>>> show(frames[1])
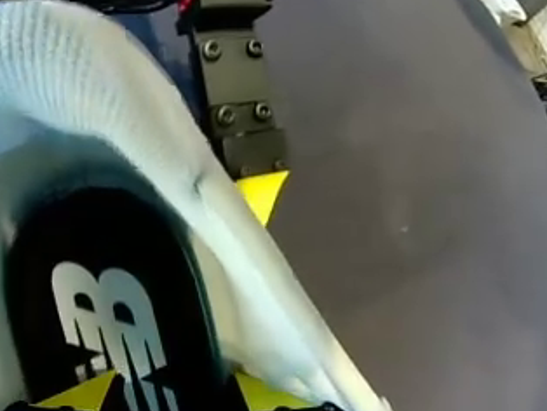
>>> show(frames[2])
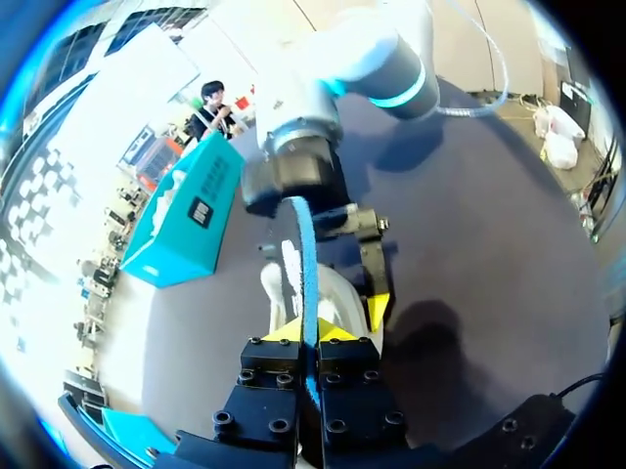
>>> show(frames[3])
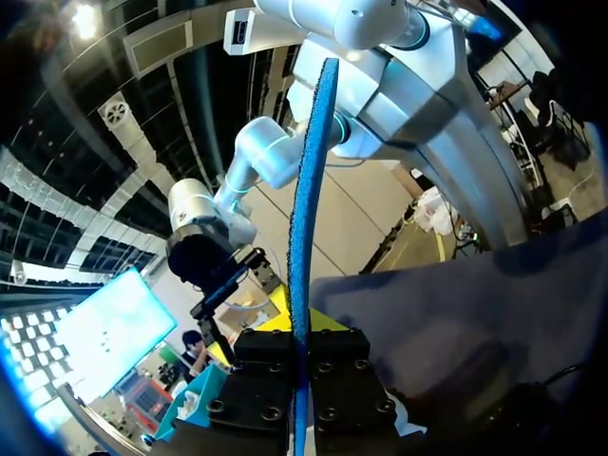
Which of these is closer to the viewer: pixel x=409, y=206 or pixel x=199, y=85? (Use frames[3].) Pixel x=409, y=206, it seems.
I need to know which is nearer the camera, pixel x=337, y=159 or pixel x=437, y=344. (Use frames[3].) Pixel x=437, y=344 is the nearer one.
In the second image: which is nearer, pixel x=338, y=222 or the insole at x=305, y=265 The insole at x=305, y=265, I think.
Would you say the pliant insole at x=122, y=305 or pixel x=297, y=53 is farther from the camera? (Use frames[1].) Pixel x=297, y=53 is more distant.
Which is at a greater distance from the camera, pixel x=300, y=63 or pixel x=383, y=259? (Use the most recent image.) Pixel x=383, y=259, by depth.
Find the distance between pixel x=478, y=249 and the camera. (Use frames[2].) It's roughly 17.6cm from the lens.
